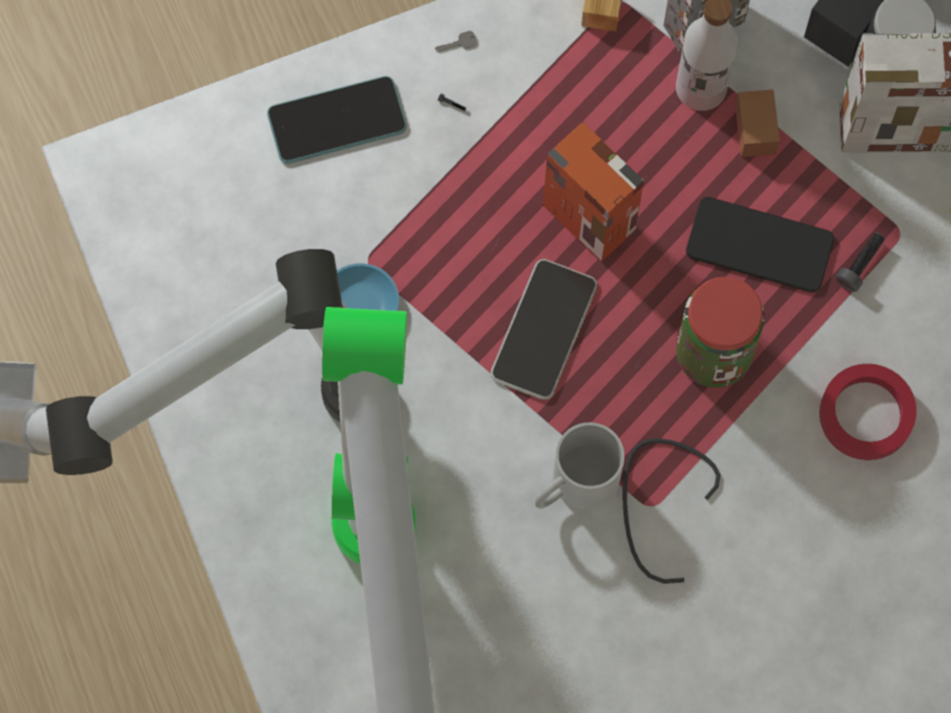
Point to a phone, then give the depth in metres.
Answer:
(543, 330), 3.411 metres

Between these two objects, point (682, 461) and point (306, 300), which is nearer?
point (306, 300)

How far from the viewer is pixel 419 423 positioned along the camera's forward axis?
3386mm

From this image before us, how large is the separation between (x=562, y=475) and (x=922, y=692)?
18.34 inches

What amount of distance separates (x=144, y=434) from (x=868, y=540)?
4.410 ft

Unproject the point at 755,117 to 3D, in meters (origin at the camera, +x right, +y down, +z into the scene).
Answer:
(0.323, -0.276, 3.452)

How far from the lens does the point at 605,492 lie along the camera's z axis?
3302mm

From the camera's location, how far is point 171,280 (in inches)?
135.18

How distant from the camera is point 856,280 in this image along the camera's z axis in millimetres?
3410

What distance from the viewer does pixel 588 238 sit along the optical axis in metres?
3.414

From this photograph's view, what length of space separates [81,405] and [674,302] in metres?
0.761

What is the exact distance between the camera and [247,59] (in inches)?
177.10

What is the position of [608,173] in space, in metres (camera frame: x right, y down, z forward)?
(0.147, -0.202, 3.297)

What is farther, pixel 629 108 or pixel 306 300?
pixel 629 108

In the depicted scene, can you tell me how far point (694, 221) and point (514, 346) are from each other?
25.7 centimetres

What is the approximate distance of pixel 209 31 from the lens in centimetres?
451.1

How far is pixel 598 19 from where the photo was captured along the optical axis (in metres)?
3.503
